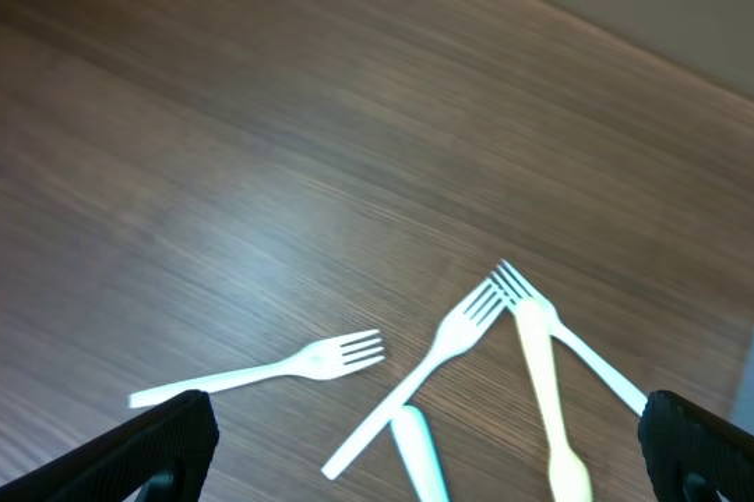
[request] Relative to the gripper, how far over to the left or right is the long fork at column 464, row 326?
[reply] Right 24 mm.
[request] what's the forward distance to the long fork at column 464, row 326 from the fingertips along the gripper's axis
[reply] 201 mm.
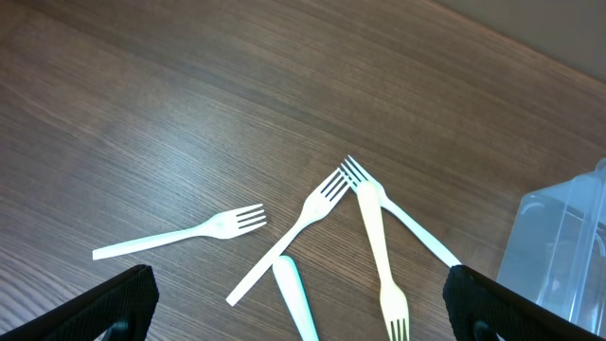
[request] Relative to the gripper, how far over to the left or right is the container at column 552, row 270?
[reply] Right 215 mm.
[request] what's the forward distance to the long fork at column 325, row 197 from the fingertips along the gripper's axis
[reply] 211 mm.
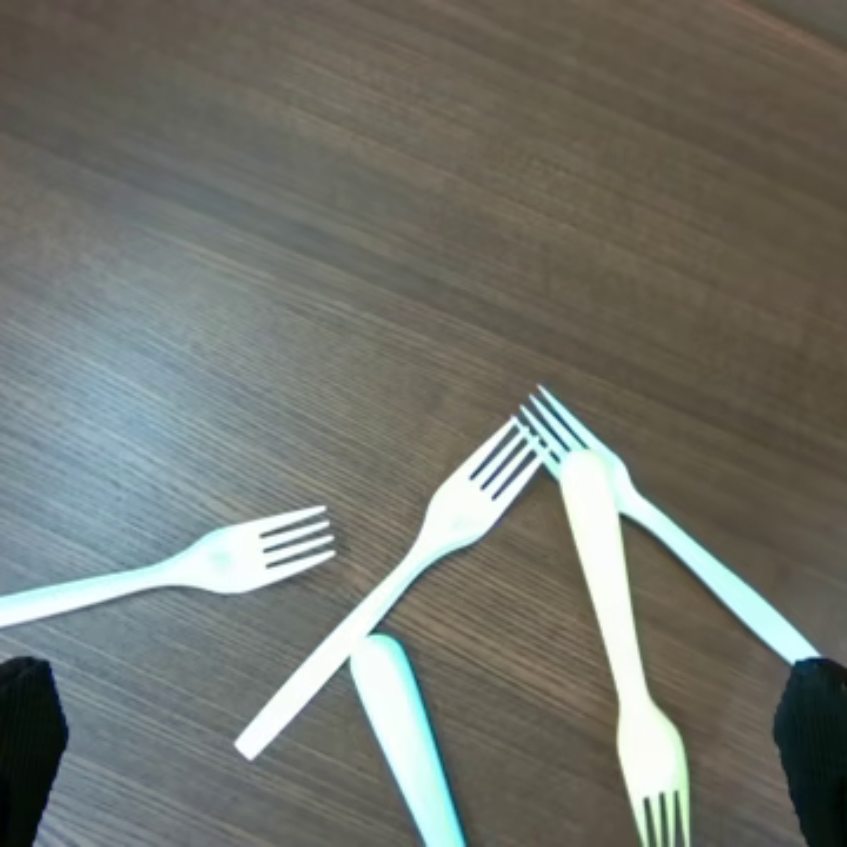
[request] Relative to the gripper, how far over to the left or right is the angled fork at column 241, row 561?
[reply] Left 75 mm.
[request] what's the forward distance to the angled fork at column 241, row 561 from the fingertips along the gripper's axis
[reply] 182 mm.
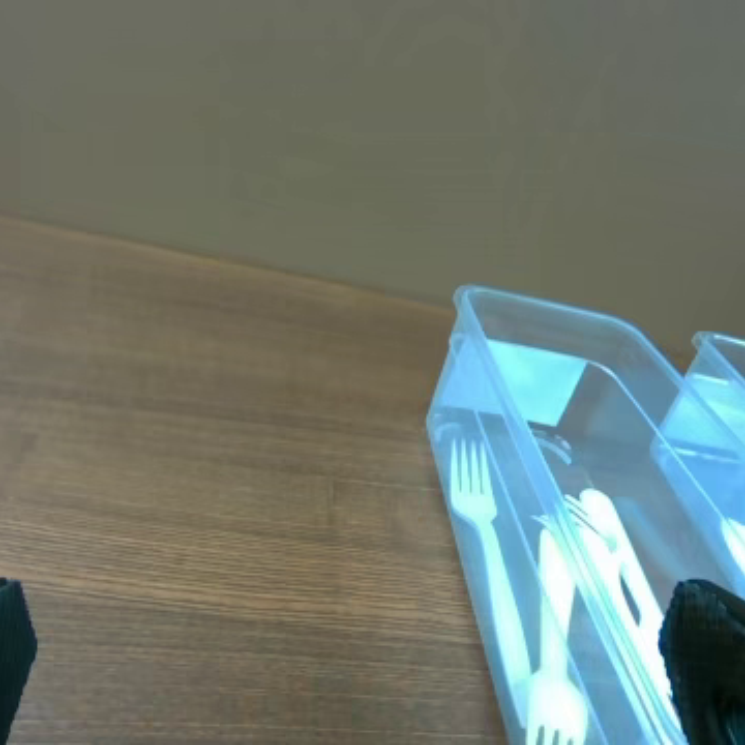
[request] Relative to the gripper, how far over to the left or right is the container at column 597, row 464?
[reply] Right 175 mm.
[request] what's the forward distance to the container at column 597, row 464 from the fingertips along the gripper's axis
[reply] 334 mm.
